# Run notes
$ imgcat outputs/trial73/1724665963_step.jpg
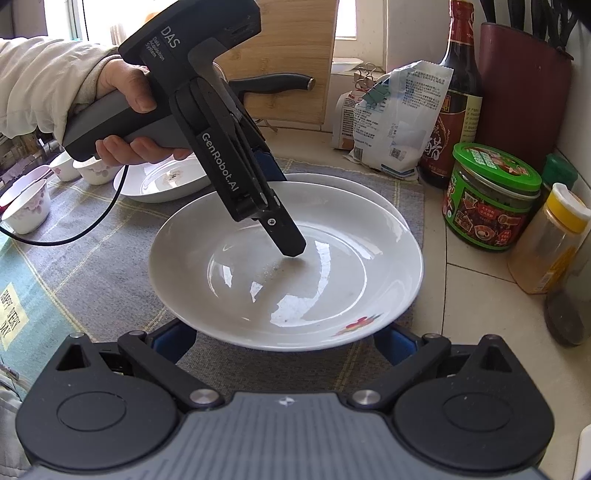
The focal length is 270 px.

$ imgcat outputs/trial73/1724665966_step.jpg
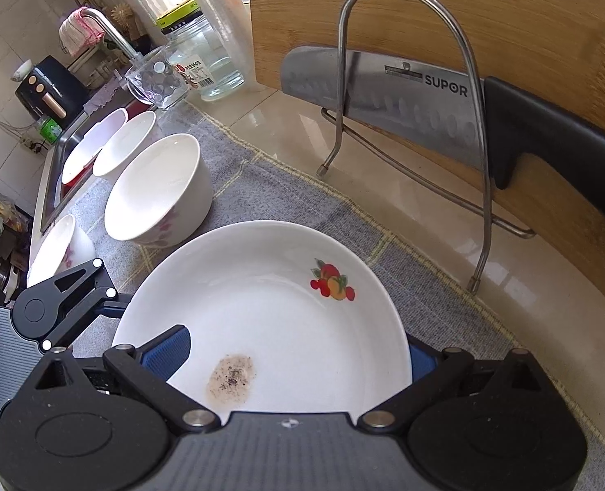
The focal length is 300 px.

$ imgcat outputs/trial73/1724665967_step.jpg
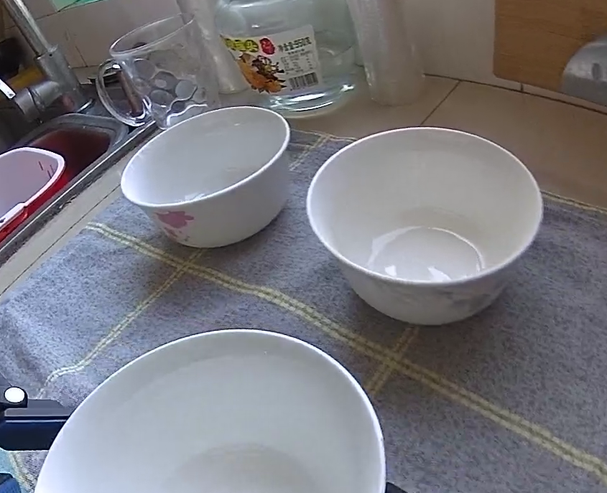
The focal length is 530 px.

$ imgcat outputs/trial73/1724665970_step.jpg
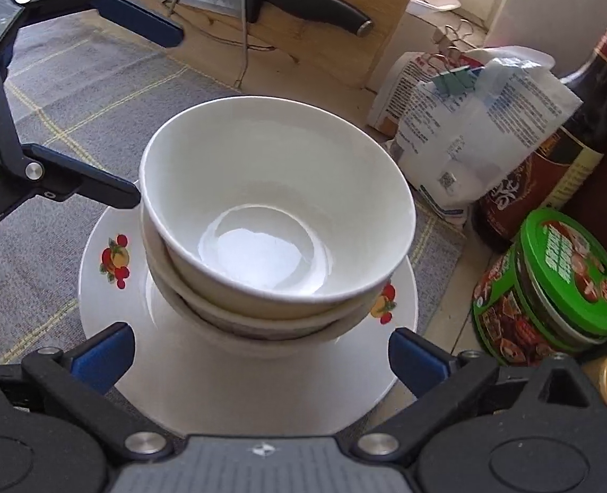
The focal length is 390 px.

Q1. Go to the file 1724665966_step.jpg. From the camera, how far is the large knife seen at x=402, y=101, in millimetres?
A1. 135 mm from the camera.

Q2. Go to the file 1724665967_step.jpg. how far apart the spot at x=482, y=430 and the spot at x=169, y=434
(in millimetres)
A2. About 129 mm.

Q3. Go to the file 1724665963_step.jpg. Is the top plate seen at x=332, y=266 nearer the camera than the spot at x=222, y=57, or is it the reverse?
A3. It's the top plate seen at x=332, y=266.

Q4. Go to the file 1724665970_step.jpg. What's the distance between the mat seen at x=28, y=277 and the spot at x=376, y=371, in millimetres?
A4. I get 216 mm.

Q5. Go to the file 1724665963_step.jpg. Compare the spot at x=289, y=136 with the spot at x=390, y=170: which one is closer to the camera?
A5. The spot at x=390, y=170 is closer.

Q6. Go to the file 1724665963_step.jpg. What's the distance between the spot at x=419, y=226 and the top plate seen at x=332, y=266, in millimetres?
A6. They're about 133 mm apart.

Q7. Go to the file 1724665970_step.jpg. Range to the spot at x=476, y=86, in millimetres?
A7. Somewhere near 259 mm.

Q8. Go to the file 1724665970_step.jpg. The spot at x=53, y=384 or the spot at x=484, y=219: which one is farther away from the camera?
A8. The spot at x=484, y=219, by depth.

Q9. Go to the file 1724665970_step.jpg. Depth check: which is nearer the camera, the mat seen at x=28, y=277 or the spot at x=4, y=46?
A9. The spot at x=4, y=46, it seems.

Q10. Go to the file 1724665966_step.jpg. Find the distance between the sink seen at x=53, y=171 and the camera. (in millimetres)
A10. Roughly 614 mm.

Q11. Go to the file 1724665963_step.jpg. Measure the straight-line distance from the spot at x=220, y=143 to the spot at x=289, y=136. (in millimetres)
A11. My estimate is 337 mm.

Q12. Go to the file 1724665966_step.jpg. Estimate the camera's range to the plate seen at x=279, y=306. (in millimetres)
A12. Looks like 158 mm.

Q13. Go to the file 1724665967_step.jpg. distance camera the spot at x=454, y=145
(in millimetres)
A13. 272 mm, roughly.

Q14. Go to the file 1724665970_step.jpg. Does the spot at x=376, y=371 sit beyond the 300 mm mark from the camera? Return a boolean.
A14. false

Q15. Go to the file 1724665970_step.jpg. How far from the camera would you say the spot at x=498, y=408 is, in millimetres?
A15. Its depth is about 80 mm.

